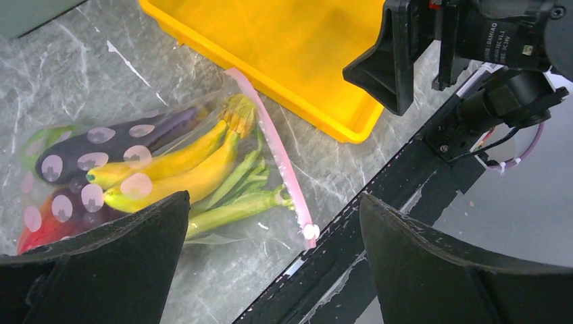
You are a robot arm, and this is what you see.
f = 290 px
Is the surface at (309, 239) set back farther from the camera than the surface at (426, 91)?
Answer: no
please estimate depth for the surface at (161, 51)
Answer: I'd say 45.0 cm.
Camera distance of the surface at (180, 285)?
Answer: That's 38.2 cm.
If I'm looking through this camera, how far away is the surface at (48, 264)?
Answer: Roughly 6.1 cm.
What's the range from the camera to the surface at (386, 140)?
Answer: Estimated at 47.5 cm.
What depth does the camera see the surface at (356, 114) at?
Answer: About 47.2 cm from the camera.
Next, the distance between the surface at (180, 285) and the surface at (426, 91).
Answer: I get 49.7 cm.
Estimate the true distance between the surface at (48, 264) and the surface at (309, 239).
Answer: Approximately 26.8 cm.
